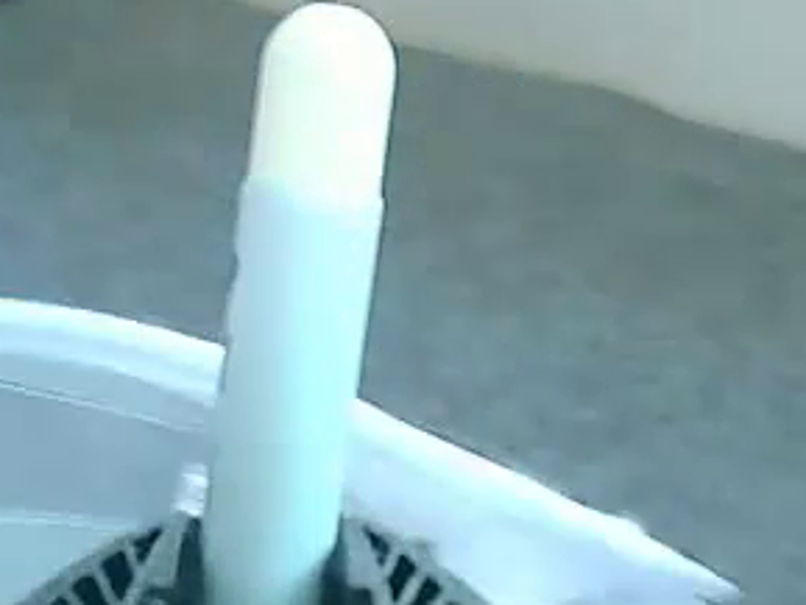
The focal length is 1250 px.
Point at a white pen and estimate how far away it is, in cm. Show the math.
Pixel: (299, 282)
Opposite edges: (206, 485), (342, 502)
Span in pixels = sqrt((342 - 206)^2 + (502 - 485)^2) = 137 px
True span ≈ 1.3 cm
Depth = focal length * true span / span in pixels = 1250 * 1.3 / 137 = 11.9 cm
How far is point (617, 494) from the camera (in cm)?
36.0
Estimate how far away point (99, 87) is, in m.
0.609
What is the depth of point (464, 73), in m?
0.585
